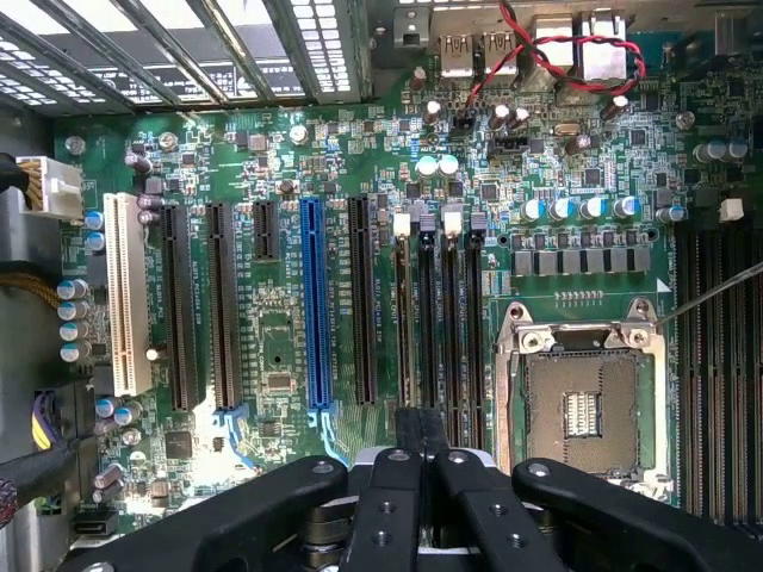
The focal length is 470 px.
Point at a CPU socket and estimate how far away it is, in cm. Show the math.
Position in the image: (584, 399)
Endpoints: (496, 401), (665, 396)
Span in pixels = √((665 - 496)² + (401 - 396)²) = 169 px
Actual span ≈ 7.7 cm
Depth = focal length · actual span / span in pixels = 470 · 7.7 / 169 = 21.4 cm
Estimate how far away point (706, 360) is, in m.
0.210
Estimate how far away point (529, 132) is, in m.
0.208
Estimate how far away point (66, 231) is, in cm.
21.1
